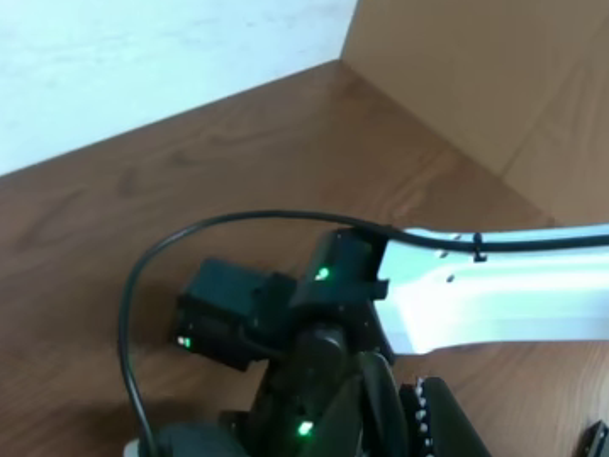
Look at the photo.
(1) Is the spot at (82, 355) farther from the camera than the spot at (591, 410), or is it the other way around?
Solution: spot at (591, 410)
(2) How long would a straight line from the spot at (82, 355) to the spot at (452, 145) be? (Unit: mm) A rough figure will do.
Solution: 728
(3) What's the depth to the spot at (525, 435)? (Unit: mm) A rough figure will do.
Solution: 643
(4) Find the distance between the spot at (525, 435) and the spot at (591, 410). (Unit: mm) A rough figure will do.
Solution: 124
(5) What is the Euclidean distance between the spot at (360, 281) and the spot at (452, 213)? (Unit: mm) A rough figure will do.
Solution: 602
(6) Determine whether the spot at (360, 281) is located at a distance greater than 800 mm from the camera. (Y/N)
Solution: N
